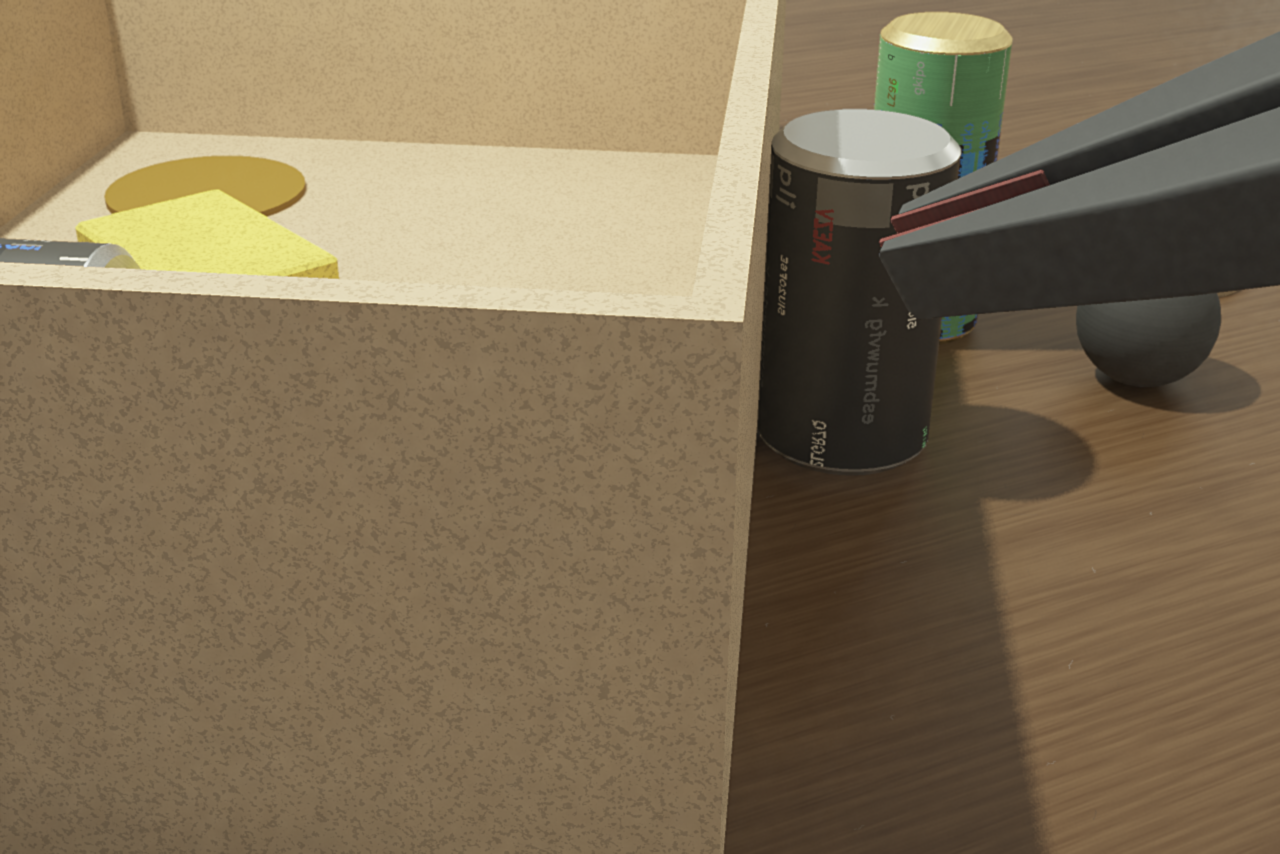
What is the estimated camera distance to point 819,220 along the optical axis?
0.52 meters

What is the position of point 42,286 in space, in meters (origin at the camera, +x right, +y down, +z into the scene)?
(-0.115, -0.027, 0.291)

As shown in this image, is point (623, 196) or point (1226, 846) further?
point (623, 196)

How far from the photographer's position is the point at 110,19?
2.874 feet

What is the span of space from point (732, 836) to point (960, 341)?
0.33 metres

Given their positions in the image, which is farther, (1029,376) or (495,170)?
(495,170)

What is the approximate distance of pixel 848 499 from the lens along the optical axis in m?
0.55

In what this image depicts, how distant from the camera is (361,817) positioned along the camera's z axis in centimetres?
34.9

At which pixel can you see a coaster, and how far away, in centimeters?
[208,173], 83.2 centimeters

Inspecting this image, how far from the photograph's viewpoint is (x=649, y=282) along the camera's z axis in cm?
71.4

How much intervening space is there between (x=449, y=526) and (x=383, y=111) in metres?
0.62

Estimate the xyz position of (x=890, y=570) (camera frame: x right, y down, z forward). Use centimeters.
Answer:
(8.4, 4.8, 51.0)

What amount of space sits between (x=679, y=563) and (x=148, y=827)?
0.493ft

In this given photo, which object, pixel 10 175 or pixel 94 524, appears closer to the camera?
pixel 94 524

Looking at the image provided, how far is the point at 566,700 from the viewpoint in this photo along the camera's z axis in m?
0.33

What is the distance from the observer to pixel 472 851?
1.151 feet

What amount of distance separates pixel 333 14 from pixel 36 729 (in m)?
0.60

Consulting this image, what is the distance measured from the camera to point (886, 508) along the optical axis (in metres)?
0.55
